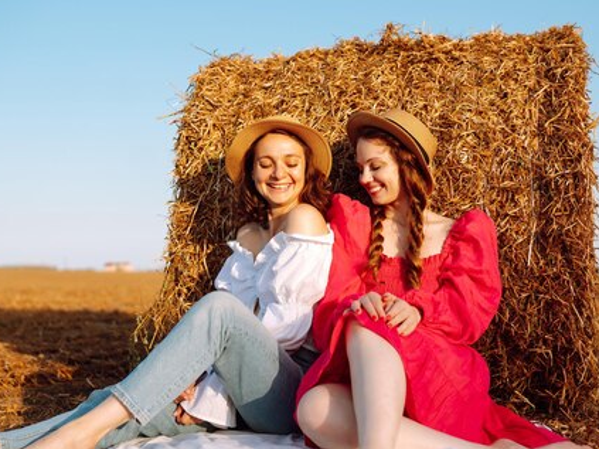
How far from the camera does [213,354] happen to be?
3.05 meters

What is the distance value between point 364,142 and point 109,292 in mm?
10078

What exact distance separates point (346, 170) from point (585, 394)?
1833mm

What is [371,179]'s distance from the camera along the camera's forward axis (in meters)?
3.60

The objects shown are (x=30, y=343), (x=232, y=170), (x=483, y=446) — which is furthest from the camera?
(x=30, y=343)

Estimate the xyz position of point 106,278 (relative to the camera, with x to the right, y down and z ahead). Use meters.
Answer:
(-4.90, 1.37, 19.06)

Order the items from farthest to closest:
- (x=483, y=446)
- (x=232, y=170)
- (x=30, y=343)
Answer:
(x=30, y=343), (x=232, y=170), (x=483, y=446)

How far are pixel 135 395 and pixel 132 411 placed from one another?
0.06m

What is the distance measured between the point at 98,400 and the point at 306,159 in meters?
1.60

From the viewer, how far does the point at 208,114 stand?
4.57 m

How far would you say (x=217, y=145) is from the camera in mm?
4547

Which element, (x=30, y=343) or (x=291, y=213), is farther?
(x=30, y=343)

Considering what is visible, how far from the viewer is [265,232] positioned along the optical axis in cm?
398

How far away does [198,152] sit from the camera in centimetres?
455

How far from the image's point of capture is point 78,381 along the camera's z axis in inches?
196

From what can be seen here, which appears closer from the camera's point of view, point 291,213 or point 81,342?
point 291,213

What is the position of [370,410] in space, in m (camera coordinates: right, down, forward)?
(0.25, 0.65, 2.59)

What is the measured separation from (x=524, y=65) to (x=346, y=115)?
1034 millimetres

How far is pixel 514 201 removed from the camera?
13.4ft

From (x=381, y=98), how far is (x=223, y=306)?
182 centimetres

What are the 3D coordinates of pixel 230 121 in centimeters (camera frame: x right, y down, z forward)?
(-42, -62, 455)

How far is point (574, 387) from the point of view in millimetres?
4066

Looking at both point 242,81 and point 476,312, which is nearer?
point 476,312
